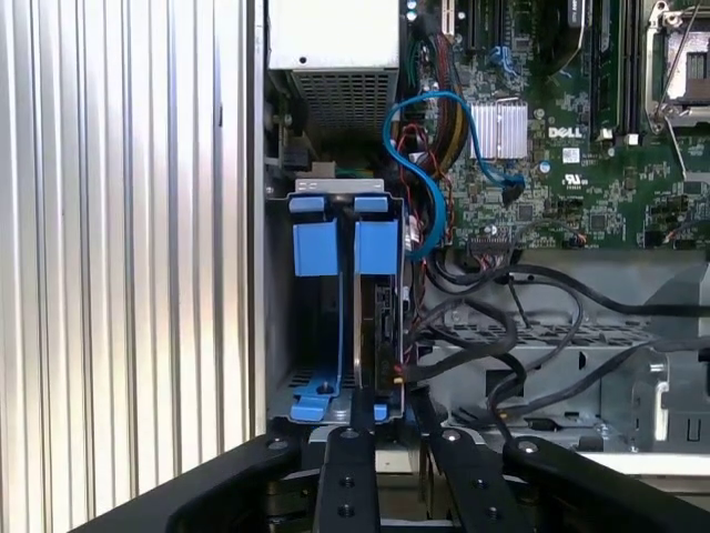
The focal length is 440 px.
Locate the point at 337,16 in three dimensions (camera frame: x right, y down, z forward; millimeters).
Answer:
(-8, -121, 206)

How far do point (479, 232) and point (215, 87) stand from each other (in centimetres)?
25.5

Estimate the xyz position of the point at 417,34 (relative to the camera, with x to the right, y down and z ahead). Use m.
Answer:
(0.043, -0.160, 0.295)

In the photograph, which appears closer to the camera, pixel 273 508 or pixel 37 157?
pixel 273 508

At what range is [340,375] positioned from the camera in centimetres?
25.8

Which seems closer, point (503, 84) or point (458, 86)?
point (458, 86)

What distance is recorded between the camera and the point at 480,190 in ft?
1.147

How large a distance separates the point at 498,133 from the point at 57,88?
0.375m

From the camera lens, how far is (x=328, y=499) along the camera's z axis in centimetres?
8.0

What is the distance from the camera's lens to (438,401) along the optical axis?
0.903 ft

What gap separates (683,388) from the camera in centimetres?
27.3

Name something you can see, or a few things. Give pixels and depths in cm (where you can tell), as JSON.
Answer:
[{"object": "power-supply box", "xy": [334, 33], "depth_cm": 20.6}, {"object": "disk", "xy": [366, 317], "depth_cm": 22.5}, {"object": "motherboard", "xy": [555, 123], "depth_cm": 34.7}, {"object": "blue cable", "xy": [438, 207]}]

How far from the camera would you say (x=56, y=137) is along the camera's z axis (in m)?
0.378

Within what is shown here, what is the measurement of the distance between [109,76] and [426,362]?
35.6 cm

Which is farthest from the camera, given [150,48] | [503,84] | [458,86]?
[150,48]

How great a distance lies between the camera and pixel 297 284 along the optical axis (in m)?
0.304

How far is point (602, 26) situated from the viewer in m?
0.330

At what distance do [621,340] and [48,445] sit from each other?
473 mm
